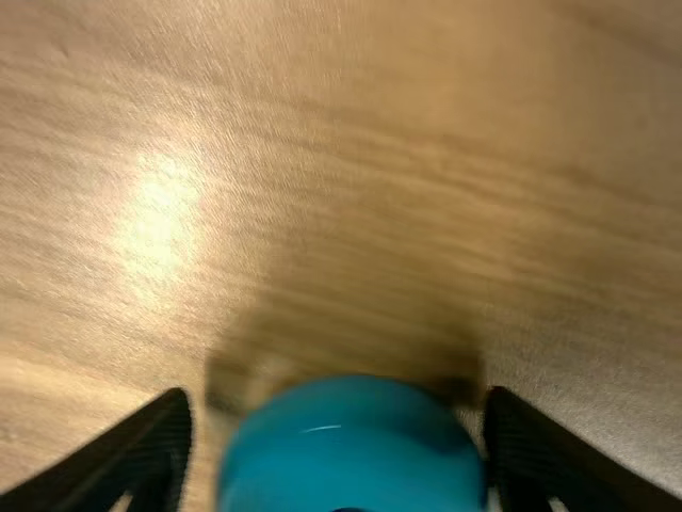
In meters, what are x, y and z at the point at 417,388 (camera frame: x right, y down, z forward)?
(0.019, 0.031, 0.097)

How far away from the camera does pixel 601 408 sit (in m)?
0.097

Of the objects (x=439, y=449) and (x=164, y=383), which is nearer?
(x=439, y=449)

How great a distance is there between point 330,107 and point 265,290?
0.042 m

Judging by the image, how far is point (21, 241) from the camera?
0.096 m

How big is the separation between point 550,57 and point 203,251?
0.267ft

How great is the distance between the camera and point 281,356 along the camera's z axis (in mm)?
99

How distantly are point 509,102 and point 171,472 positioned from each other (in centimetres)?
9.1

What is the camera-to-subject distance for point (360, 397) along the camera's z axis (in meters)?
0.086

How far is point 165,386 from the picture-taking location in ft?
0.338

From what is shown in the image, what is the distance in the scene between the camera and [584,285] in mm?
89

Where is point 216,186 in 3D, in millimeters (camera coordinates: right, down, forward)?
(-25, -15, 89)

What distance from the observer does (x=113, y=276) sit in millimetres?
96

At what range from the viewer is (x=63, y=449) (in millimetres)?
110

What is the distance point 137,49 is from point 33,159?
3.4 centimetres

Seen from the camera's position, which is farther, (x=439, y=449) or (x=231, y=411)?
(x=231, y=411)

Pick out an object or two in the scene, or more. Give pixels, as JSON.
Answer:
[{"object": "light blue ring", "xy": [352, 453]}]
